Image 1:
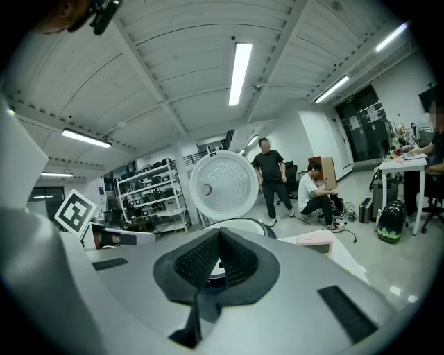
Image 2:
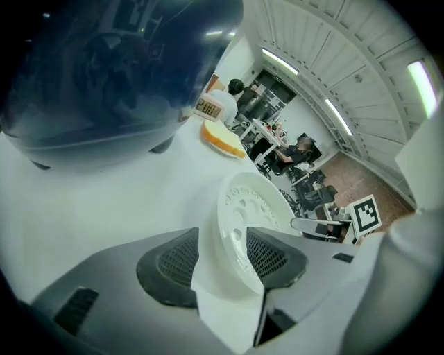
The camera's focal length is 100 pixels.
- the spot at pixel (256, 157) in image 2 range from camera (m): 2.0
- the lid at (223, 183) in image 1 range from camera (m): 0.4
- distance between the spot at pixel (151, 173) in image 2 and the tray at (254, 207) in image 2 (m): 0.2
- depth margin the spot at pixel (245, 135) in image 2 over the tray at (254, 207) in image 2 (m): 1.5
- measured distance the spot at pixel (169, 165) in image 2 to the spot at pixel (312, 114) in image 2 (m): 5.2
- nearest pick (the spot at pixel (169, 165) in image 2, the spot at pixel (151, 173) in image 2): spot at pixel (151, 173) in image 2
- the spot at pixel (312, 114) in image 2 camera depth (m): 3.0
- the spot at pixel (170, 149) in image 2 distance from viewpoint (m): 0.2
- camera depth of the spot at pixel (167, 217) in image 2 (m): 0.1
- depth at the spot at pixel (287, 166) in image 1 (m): 2.7
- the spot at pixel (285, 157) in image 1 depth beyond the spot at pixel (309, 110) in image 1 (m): 1.2
